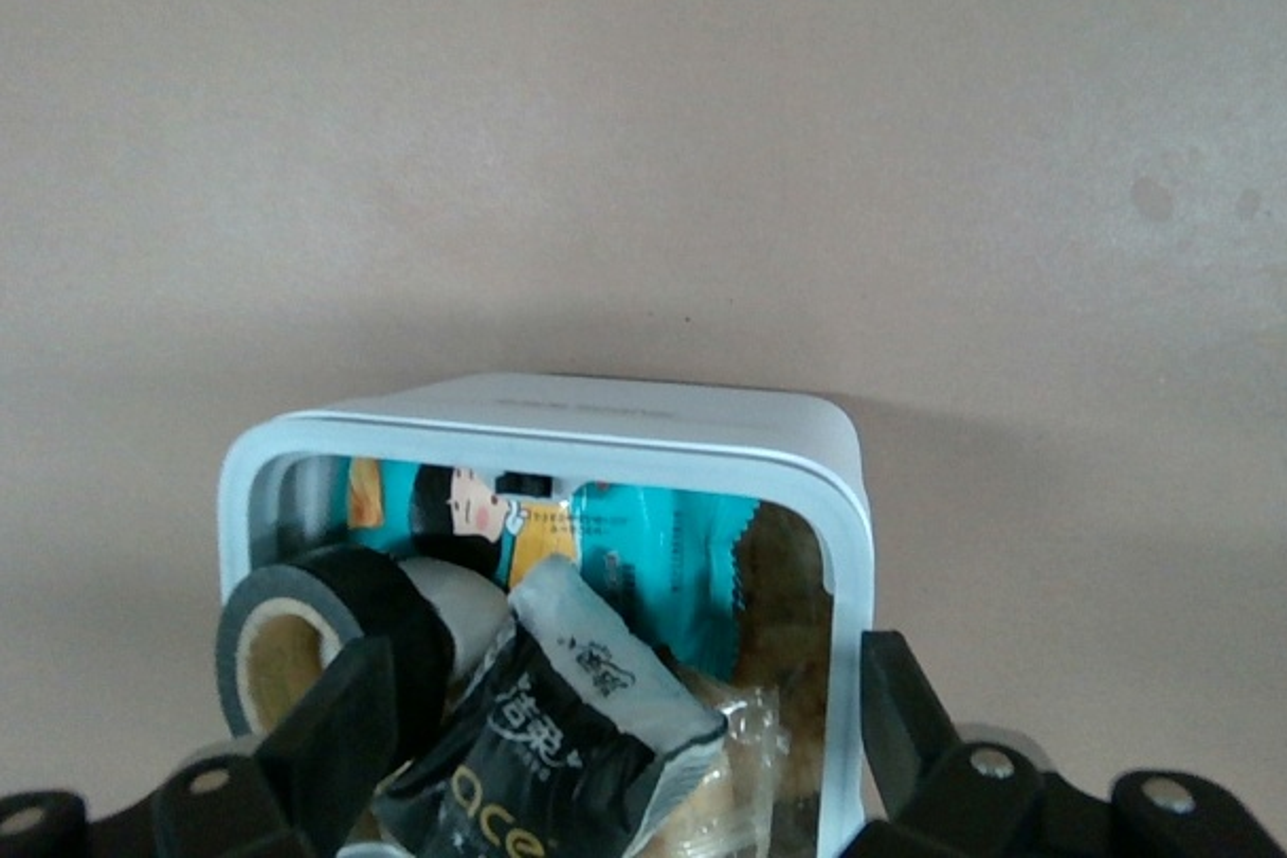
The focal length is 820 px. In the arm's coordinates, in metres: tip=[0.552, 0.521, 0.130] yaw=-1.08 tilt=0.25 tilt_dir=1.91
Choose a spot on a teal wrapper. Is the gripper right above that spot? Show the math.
Teal wrapper: pixel (633, 551)
Where the gripper would land: (660, 605)
Gap right in the image ≈ -0.006 m
Gap up in the image ≈ 0.012 m
Image right, in the arm's axes = (cos(yaw), sin(yaw)) = (cos(-1.08), sin(-1.08)) = (0.471, -0.882)
Image up, in the arm's axes = (-sin(yaw), cos(yaw)) = (0.882, 0.471)
Move = gap right × image right + gap up × image up = -0.006 × (0.471, -0.882) + 0.012 × (0.882, 0.471) = (0.008, 0.011) m
New position = tip + move = (0.552, 0.521) + (0.008, 0.011) = (0.560, 0.532) m
Distance to move = √(0.008² + 0.011²) = 0.014 m
Lined up (within 0.02 m)? 0.014 < 0.02, so yes
